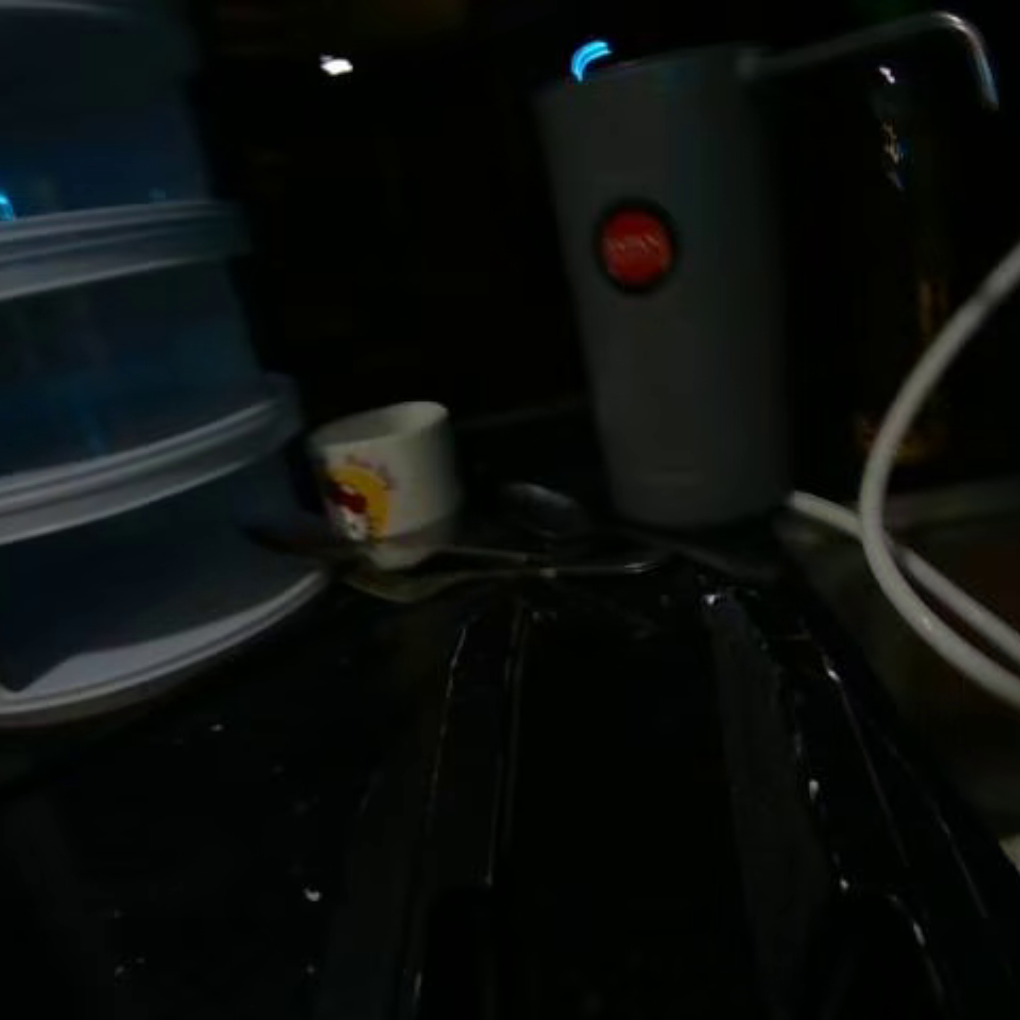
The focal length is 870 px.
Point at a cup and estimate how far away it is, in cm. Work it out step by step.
Pixel: (383, 462)
Opposite edges: (326, 504), (456, 471)
Size in pixels = √((456 − 326)² + (504 − 471)²) = 134 px
True size ≈ 7.6 cm
Distance from the camera = focal length × true size / size in pixels = 870 × 7.6 / 134 = 49.3 cm
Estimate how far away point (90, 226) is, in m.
0.365
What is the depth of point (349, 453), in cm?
47.3
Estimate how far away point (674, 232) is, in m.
0.417
